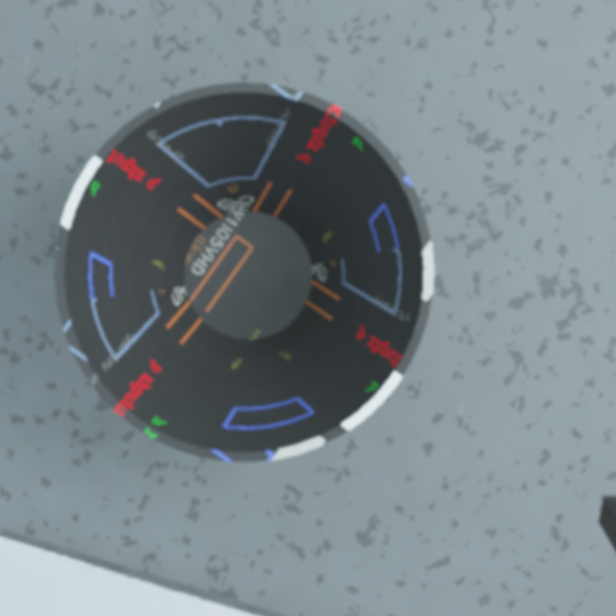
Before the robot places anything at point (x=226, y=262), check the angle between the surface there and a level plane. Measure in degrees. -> 0°
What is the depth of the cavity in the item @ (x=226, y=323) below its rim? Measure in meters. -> 0.06 m
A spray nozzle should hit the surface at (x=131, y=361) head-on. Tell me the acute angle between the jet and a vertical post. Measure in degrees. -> 63°
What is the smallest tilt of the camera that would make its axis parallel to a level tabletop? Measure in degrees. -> 87°
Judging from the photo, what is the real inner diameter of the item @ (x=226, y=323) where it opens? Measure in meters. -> 0.11 m
